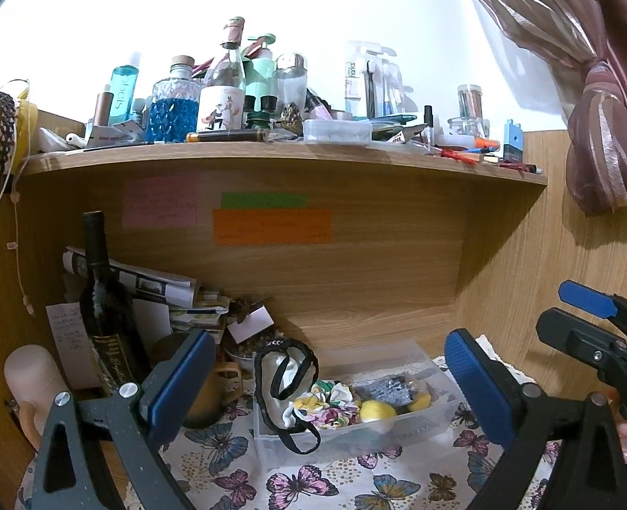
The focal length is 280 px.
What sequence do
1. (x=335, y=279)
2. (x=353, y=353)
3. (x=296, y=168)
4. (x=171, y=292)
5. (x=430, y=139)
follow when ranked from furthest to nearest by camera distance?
1. (x=335, y=279)
2. (x=296, y=168)
3. (x=353, y=353)
4. (x=171, y=292)
5. (x=430, y=139)

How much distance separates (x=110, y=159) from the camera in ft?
0.667

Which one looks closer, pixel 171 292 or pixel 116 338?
pixel 116 338

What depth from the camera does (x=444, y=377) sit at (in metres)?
0.315

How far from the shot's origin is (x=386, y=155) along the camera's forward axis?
26.2cm

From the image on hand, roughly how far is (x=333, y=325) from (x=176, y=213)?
0.364m

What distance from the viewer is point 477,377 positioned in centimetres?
7.2

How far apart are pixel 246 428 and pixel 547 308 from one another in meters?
0.499

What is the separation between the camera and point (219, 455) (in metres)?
0.261

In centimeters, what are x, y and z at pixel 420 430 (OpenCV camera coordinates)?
(12.9, 22.0, 27.7)

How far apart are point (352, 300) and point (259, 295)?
0.595 ft

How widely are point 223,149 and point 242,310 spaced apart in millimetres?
265

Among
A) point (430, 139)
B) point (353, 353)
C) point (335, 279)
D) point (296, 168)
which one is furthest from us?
point (335, 279)

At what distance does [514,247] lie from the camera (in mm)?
413

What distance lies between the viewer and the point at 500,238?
449 mm

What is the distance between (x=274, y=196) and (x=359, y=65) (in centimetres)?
27.2

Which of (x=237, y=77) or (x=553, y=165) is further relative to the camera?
(x=553, y=165)

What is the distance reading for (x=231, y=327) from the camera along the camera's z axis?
0.419 meters

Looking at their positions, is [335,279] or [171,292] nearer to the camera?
[171,292]

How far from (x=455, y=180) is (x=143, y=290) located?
0.604 metres

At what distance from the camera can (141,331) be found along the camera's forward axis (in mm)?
329

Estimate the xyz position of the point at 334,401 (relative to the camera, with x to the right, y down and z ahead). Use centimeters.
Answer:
(2.2, 16.5, 28.3)

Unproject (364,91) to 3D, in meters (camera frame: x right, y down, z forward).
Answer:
(0.081, -0.273, 0.399)
